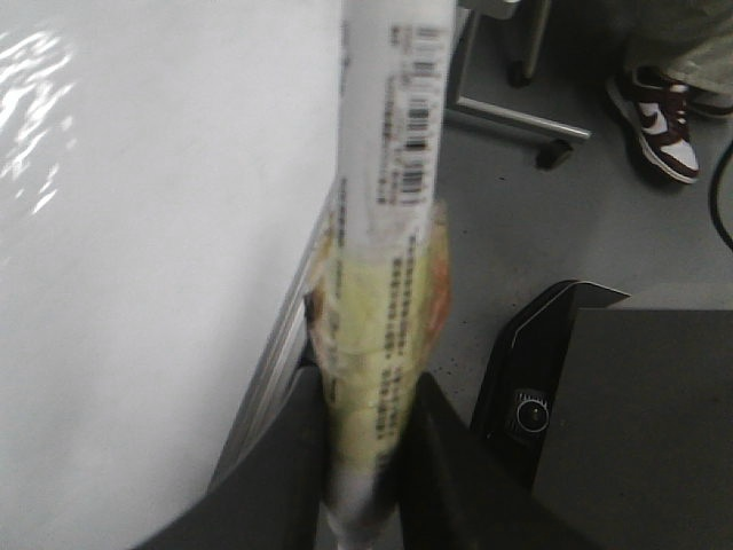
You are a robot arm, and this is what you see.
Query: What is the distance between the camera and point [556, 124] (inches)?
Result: about 43.9 inches
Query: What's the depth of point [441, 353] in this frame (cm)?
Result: about 109.3 centimetres
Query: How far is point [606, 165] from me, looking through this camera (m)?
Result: about 1.196 metres
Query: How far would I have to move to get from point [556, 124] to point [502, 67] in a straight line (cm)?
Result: about 22.8 centimetres
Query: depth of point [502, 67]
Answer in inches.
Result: about 49.6 inches
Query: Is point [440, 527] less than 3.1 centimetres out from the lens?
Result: no
